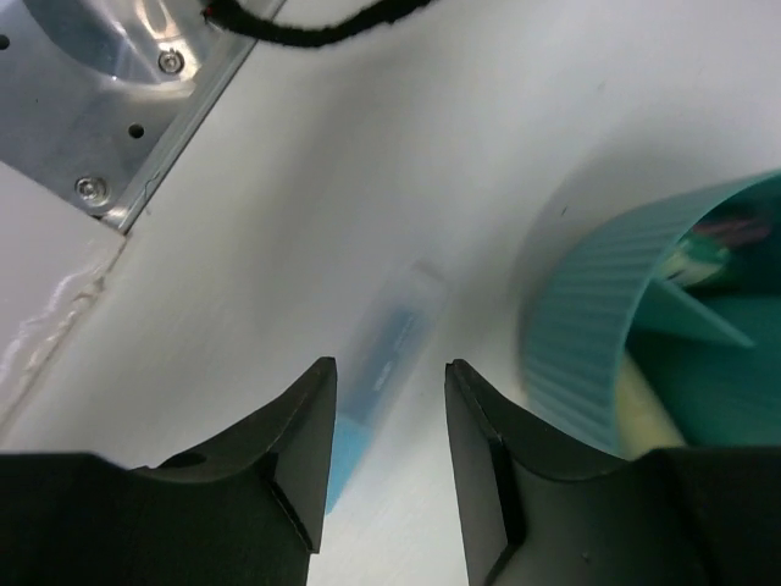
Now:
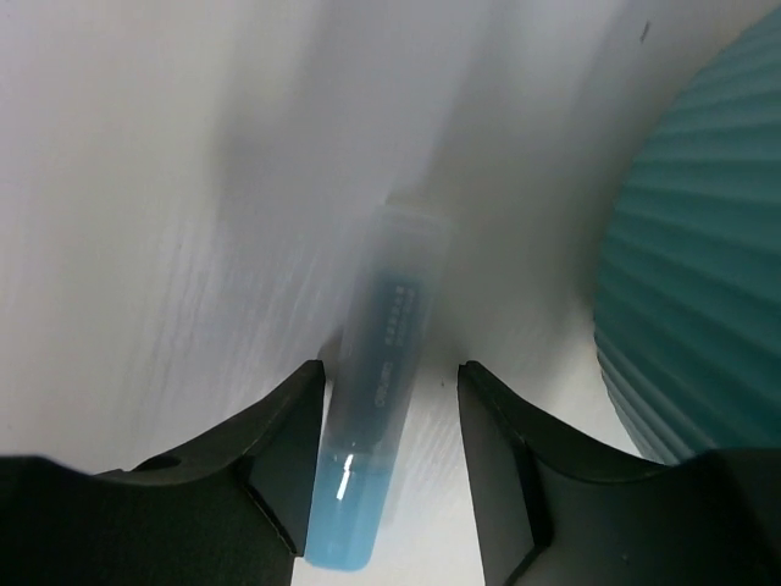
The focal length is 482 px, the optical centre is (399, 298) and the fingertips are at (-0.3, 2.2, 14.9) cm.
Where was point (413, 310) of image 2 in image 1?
[415, 331]
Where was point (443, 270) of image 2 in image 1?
[439, 309]
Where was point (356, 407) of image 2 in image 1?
[357, 391]
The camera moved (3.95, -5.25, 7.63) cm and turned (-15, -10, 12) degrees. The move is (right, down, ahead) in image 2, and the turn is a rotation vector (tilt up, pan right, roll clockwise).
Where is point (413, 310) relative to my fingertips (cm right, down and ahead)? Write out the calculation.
Same point in image 1: (415, 331)
Lens distortion: small
With the camera's turn undone = (415, 331) rotated by (15, 10, -12) degrees = (495, 190)
Shift in y = 190 - 310 = -120 px
Pixels from centre = 190 - 298 = -108 px
Depth = (focal length * move down - pixels from centre * move ahead) / shift = (482 * (-5.25) - (-108) * 7.63) / (-120) = (-2530.5 - (-824.04)) / (-120) = -1706.46 / (-120) = 14.2 cm
Right of the camera = (x - centre x) * depth / focal length = (413 - 399) * 14.2 / 482 = 0.4 cm
Down from the camera = (y - centre y) * depth / focal length = (310 - 298) * 14.2 / 482 = 0.4 cm
From the fingertips = (right, down, depth) - fingertips = (0.4, 0.4, 14.2) - (-0.3, 2.2, 14.9) = (0.7, -1.8, -0.7) cm
Is that point where the fingertips would close? maybe
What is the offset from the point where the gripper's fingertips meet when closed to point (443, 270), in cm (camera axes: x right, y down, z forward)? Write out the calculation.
Same point in image 1: (439, 309)
Lens distortion: small
With the camera's turn undone = (439, 309) rotated by (15, 10, -12) degrees = (516, 161)
Shift in y = 161 - 270 = -109 px
Pixels from centre = 161 - 298 = -137 px
Depth = (focal length * move down - pixels from centre * move ahead) / shift = (482 * (-5.25) - (-137) * 7.63) / (-109) = (-2530.5 - (-1045.31)) / (-109) = -1485.19 / (-109) = 13.6 cm
Right of the camera = (x - centre x) * depth / focal length = (443 - 399) * 13.6 / 482 = 1.2 cm
Down from the camera = (y - centre y) * depth / focal length = (270 - 298) * 13.6 / 482 = -0.8 cm
From the fingertips = (right, down, depth) - fingertips = (1.2, -0.8, 13.6) - (-0.3, 2.2, 14.9) = (1.5, -3.0, -1.3) cm
Is that point where the fingertips would close? no
